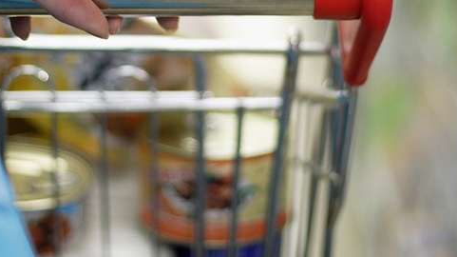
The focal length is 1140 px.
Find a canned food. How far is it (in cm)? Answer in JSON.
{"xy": [218, 177], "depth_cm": 79.0}
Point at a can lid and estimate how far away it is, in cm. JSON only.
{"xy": [219, 135], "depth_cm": 90.3}
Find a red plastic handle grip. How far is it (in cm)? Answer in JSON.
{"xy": [356, 0], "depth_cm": 56.4}
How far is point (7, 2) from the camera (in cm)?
58.8
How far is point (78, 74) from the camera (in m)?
0.901
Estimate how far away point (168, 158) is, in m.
0.794
